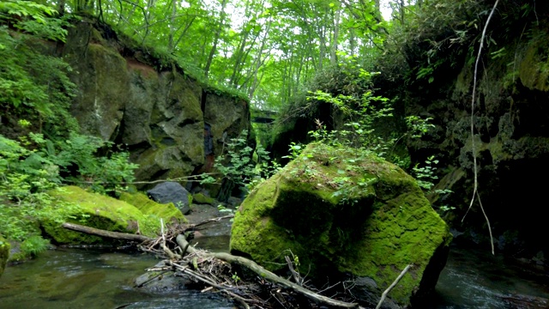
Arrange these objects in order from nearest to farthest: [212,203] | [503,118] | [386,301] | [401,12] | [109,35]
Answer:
[386,301] < [503,118] < [401,12] < [109,35] < [212,203]

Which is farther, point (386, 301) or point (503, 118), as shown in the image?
point (503, 118)

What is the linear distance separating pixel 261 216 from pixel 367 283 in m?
1.57

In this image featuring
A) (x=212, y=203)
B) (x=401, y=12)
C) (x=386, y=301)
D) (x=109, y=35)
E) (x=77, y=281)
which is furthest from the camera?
(x=212, y=203)

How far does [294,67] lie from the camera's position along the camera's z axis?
27.4 meters

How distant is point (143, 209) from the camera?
9117 millimetres

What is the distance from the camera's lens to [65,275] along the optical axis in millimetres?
4727

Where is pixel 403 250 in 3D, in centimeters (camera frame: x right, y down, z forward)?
(165, 123, 418)

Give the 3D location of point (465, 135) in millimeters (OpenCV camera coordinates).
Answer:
(4723, -478, 8062)

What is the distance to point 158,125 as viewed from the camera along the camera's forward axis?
44.3 ft

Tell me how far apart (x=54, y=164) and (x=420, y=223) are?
848cm

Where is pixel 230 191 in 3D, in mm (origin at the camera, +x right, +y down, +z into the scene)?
(-2436, 2058, 17969)

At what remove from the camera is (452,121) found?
28.3ft

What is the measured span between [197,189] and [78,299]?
11.7 m

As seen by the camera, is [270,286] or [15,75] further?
[15,75]

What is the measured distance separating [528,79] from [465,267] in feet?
12.0

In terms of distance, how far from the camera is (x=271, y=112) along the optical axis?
24.3 meters

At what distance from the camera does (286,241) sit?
4.23m

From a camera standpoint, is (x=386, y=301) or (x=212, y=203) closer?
(x=386, y=301)

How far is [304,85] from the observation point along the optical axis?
15.1 meters

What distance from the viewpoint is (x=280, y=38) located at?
23.2 m

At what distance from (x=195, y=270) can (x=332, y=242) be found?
1916mm

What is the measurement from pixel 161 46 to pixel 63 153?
23.7ft
